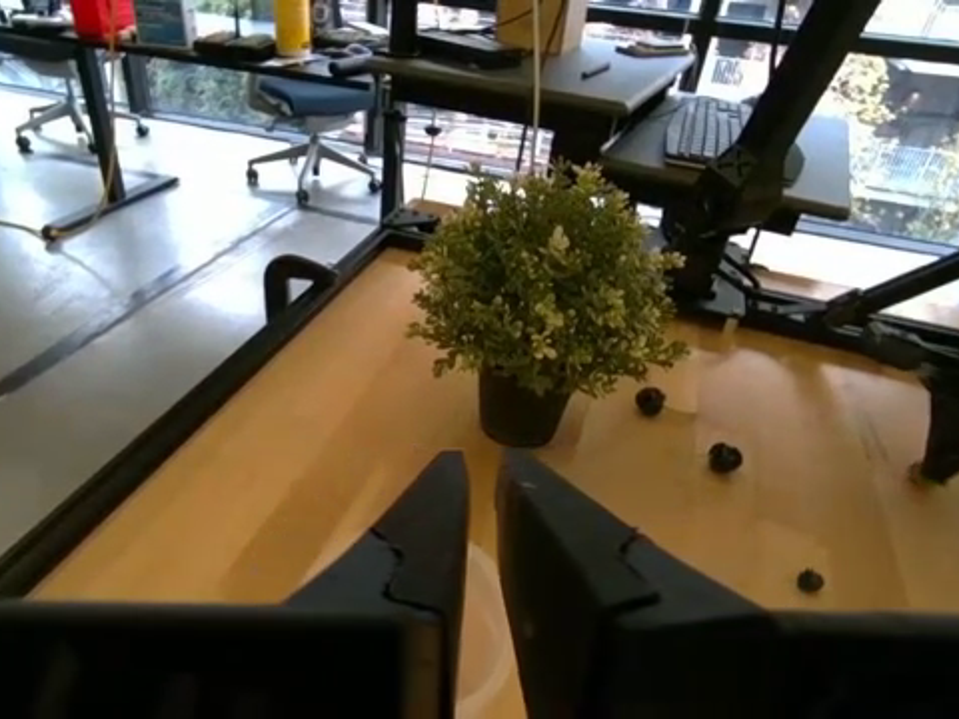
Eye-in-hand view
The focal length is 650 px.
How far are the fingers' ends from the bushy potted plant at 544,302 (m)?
0.297 m from the fingertips.

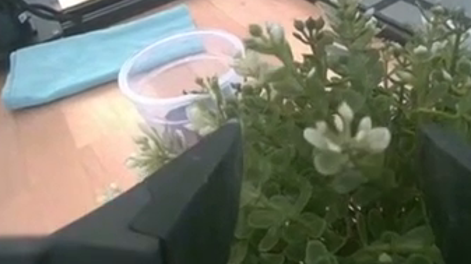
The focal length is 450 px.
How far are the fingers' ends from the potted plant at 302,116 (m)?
0.024 m from the fingertips.

